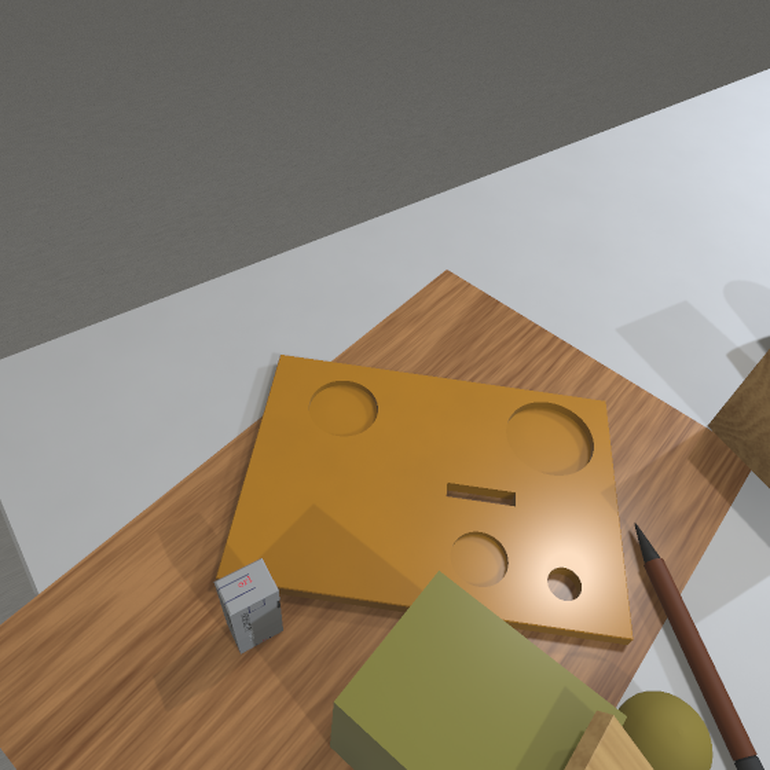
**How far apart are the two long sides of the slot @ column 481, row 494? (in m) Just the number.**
0.009

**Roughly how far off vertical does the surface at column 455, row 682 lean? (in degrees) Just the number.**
90

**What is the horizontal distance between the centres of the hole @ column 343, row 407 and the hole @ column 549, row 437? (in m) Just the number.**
0.123

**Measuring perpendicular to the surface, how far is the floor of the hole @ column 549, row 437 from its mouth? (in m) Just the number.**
0.006

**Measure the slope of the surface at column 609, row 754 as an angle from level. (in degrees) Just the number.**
36

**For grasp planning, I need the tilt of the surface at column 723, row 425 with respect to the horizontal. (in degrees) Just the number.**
90

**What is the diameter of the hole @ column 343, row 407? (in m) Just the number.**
0.041

